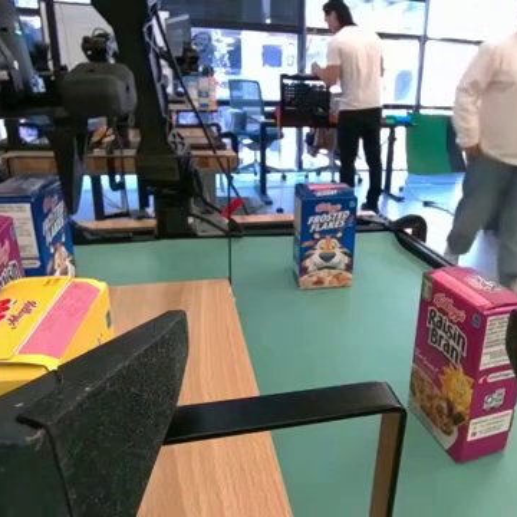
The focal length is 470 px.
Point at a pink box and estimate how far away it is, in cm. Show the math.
Pixel: (463, 378)
Endpoints: (453, 459), (480, 274)
Apparent size = sqrt((480 - 453)^2 + (459 - 274)^2) = 187 px
True size: about 13.4 cm
Distance from the camera = focal length * true size / apparent size = 470 * 13.4 / 187 = 33.7 cm
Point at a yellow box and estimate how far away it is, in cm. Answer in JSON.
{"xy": [45, 322], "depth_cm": 15.5}
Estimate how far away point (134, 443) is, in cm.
8.2
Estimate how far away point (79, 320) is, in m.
0.160
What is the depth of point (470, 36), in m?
4.530
